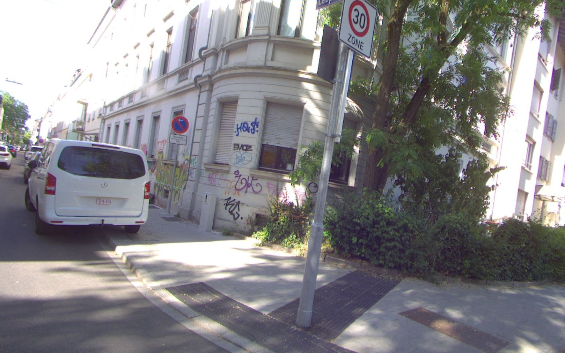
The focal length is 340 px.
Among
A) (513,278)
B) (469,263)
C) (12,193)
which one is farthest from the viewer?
(12,193)

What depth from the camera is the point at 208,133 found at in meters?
10.7

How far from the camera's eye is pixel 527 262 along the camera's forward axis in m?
7.44

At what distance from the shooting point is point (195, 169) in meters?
11.1

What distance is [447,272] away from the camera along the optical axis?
704 cm

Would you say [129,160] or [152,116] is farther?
[152,116]

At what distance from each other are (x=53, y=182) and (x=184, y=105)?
6.69 m

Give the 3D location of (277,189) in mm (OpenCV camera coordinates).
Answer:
(-123, 335, 9085)

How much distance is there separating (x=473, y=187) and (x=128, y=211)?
7.86m

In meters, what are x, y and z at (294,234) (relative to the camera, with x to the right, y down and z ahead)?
(0.27, 1.28, 7.82)

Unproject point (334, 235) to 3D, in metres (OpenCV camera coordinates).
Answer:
(1.12, 1.22, 7.30)

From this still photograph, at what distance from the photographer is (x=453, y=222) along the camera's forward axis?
272 inches

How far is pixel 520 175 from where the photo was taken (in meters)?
16.8

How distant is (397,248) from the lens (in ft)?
22.5

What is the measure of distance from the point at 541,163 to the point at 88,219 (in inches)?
1027

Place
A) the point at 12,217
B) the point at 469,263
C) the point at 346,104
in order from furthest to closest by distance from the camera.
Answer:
the point at 12,217
the point at 469,263
the point at 346,104

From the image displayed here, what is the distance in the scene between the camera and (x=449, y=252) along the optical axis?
274 inches

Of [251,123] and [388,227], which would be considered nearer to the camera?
[388,227]

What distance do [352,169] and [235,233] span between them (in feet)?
12.3

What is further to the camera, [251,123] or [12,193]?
[12,193]

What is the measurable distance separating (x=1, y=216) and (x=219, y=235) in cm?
494

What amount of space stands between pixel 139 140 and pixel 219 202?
9460mm

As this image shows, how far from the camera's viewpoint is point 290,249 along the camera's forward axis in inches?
304
